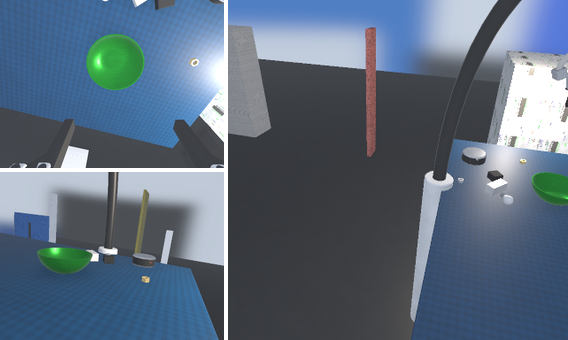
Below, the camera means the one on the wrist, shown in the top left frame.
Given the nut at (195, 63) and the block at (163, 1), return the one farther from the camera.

The nut

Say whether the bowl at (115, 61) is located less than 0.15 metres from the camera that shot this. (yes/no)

No

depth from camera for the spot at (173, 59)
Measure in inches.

About 14.1 inches

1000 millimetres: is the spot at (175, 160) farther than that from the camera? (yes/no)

Yes

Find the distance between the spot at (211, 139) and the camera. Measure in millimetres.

About 1272 millimetres

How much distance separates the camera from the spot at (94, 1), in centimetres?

About 29.7 centimetres

